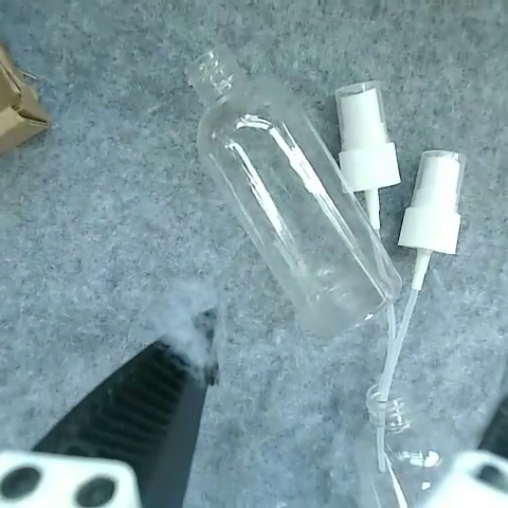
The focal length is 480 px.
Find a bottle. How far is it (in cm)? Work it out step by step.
Location: (290, 205)
Endpoints: (203, 53), (363, 322)
Size in pixels = √((363 − 203)² + (322 − 53)²) = 313 px
Physical size ≈ 13.4 cm
Depth = focal length × physical size / size in pixels = 480 × 13.4 / 313 = 20.5 cm
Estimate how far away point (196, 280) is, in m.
0.205
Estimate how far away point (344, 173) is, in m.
0.193
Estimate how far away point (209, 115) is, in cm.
19.3
